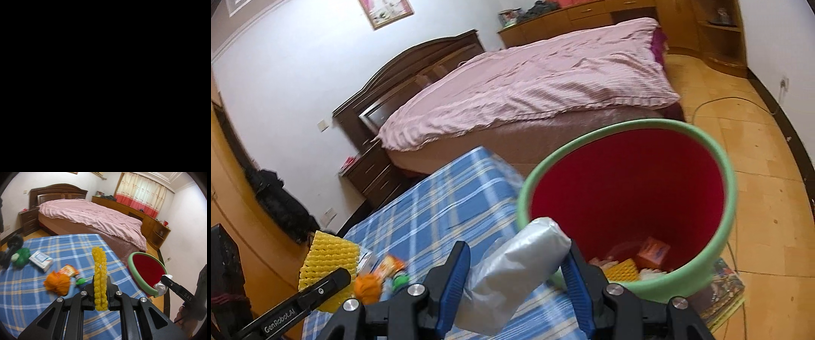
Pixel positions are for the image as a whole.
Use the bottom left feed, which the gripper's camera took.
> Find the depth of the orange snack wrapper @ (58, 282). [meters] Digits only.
0.161
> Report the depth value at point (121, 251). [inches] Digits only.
30.2
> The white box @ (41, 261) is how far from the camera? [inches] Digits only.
7.8
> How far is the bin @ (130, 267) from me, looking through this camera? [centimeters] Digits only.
28.5
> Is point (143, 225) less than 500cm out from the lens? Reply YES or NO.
YES
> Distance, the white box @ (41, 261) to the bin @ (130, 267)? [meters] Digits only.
0.314
